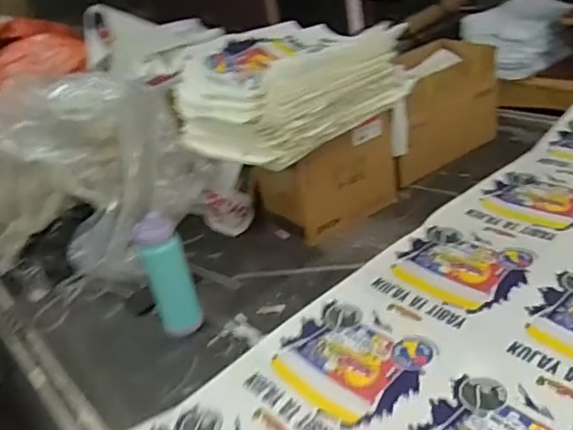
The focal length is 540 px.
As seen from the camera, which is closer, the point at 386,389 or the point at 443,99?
the point at 386,389

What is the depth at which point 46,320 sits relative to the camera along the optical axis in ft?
4.208

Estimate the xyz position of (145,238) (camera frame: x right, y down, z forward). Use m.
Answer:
(-0.282, 0.047, 1.083)

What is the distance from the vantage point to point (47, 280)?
4.581 ft

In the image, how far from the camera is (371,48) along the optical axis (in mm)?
1252

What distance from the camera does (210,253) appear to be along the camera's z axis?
1543 millimetres

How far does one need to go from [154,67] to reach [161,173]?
637mm

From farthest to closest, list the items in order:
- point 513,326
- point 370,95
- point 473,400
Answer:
point 370,95 > point 513,326 > point 473,400

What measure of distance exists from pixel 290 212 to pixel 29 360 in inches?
28.82

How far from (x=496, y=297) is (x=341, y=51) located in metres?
0.617

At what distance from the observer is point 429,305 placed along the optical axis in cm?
111.9

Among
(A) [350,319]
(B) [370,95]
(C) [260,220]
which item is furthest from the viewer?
(C) [260,220]

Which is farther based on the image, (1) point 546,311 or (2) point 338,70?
(2) point 338,70

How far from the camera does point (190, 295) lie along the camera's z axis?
3.729ft

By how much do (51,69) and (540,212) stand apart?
1664 mm

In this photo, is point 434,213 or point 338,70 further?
point 434,213

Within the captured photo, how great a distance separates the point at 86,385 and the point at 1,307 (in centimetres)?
42.5

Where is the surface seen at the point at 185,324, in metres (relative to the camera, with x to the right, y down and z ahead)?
(-0.212, 0.229, 1.139)

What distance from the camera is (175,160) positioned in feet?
4.304

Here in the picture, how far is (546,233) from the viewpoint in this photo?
1.290 m

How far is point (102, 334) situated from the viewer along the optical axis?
47.71 inches

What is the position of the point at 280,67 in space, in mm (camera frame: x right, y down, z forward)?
(-12, -299, 1099)

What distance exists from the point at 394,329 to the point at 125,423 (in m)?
0.529
